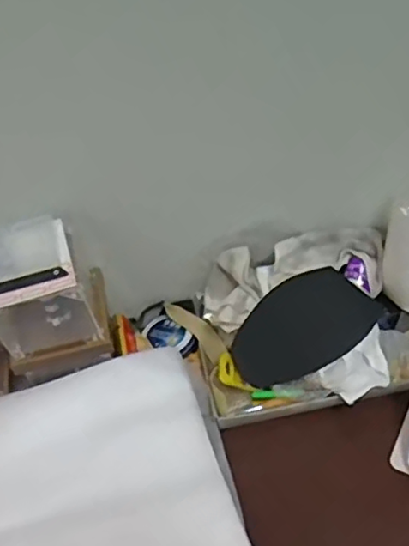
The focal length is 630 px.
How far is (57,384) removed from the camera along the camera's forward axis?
78.5 cm

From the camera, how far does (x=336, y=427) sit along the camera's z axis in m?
0.777

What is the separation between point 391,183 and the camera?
923 mm

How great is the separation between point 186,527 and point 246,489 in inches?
3.48

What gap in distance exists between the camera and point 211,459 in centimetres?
75.0

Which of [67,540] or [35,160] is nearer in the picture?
[67,540]

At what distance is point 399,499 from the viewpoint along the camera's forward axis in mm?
725

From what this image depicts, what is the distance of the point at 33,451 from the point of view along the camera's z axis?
75.4 cm

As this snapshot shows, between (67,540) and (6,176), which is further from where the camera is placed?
(6,176)

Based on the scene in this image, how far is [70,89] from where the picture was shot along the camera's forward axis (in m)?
0.798

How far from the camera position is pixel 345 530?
72.3cm

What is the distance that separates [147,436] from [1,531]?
20.0cm

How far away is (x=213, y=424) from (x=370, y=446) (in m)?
0.200

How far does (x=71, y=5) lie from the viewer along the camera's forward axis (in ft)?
2.459

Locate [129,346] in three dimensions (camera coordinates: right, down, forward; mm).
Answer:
(-104, 102, 866)

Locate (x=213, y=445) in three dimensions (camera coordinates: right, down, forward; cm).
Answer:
(1.2, 21.6, 76.8)

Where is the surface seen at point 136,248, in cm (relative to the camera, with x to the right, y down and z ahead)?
(-9.2, -3.2, 87.4)

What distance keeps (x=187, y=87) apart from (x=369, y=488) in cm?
55.4

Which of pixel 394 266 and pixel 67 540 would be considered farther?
pixel 394 266

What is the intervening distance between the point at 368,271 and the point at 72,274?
393 mm

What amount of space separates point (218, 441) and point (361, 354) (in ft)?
0.703
